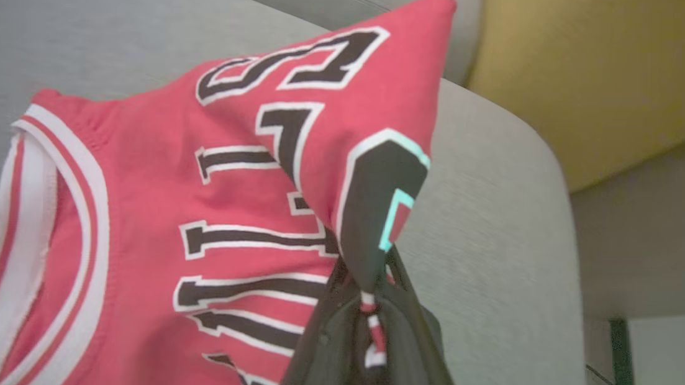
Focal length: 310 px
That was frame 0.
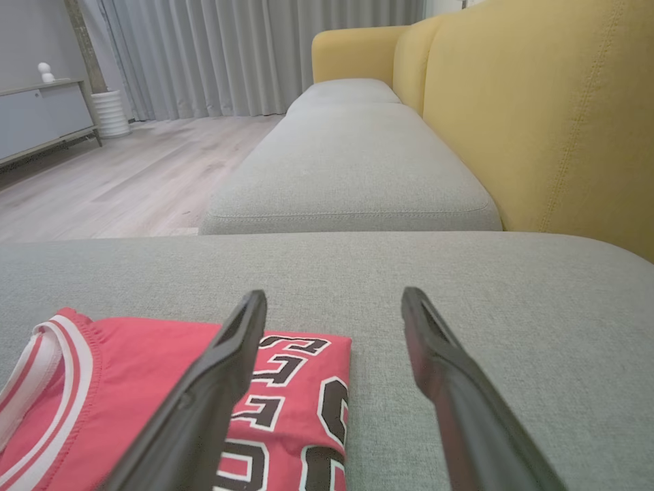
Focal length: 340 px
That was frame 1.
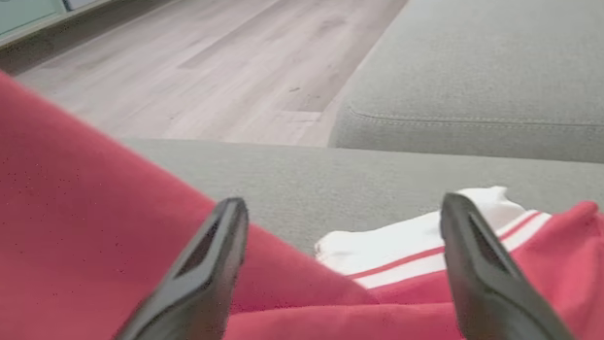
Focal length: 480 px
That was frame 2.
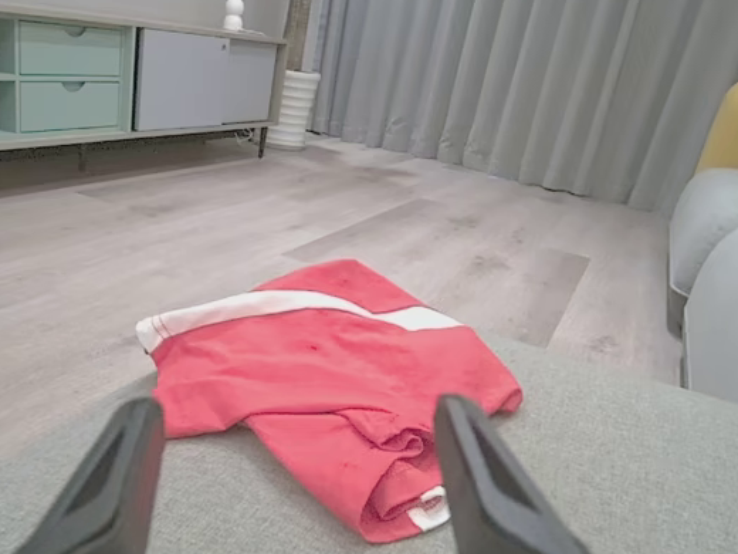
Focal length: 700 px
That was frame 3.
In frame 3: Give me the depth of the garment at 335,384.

36.1cm

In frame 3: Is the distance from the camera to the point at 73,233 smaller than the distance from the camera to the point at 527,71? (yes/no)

yes

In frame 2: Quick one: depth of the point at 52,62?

218.3cm

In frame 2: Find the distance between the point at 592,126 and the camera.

46.2cm

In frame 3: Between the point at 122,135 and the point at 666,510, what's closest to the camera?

the point at 666,510

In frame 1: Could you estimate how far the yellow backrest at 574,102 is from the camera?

46.4cm

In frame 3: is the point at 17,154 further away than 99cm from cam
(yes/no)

yes

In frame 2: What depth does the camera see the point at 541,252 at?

24.6cm

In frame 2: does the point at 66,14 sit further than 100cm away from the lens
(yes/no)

yes

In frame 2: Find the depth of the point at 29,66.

220.9cm

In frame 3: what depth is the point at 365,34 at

397.9cm

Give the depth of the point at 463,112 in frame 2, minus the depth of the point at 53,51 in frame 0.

29.5cm

